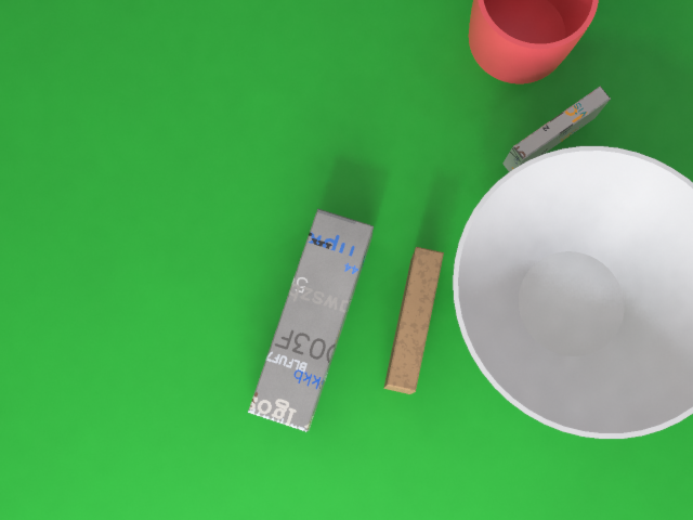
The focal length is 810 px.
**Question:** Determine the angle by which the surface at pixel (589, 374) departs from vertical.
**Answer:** Approx. 39°

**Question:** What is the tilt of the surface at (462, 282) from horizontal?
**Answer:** Approx. 57°

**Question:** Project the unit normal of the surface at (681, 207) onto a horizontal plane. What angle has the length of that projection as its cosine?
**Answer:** Approx. 35°

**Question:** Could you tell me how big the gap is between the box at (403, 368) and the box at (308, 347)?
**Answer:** Approx. 26 mm

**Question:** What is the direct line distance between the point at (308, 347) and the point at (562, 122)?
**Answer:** Approx. 197 mm

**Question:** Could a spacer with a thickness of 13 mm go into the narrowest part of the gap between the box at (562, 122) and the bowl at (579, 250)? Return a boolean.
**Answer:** True

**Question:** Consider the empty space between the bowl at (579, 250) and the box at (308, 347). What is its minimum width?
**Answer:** Approx. 58 mm

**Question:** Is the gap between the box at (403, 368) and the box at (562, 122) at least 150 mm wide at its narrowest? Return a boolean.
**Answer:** False

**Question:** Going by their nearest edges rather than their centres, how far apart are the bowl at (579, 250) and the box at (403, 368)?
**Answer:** Approx. 17 mm

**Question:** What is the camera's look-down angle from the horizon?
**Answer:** Approx. 79°

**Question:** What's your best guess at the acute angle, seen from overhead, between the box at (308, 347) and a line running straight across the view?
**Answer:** Approx. 72°

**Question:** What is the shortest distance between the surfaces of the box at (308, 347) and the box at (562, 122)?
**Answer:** Approx. 94 mm

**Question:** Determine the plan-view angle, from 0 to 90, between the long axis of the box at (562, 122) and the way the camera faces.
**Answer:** Approx. 55°

